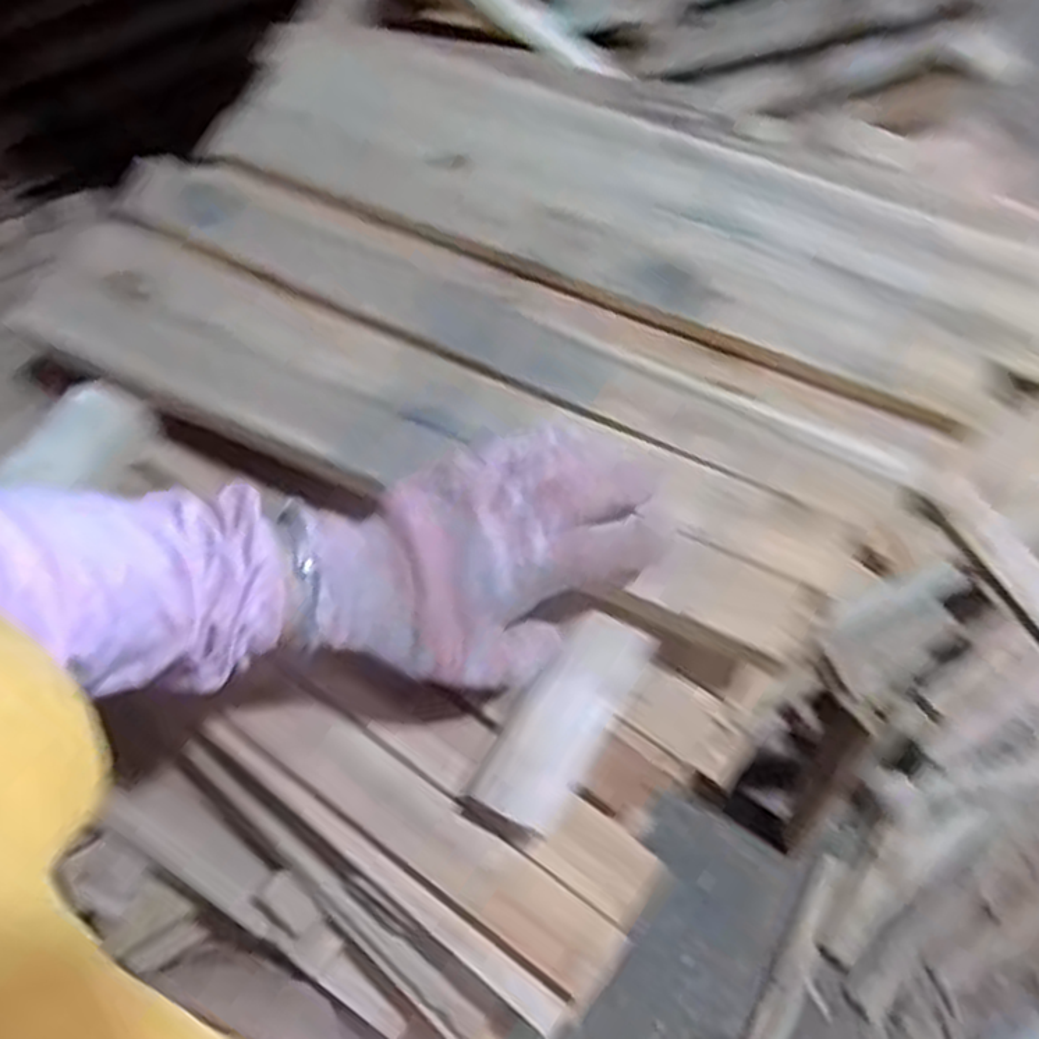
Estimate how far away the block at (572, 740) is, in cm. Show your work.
Edge pixels: (622, 623), (505, 834)
Actual size ≈ 13.1 cm
Size in pixels = √((622 - 505)² + (834 - 623)²) = 241 px
Focal length ≈ 1050 px
Depth = focal length × actual size / size in pixels = 1050 × 13.1 / 241 = 57.1 cm
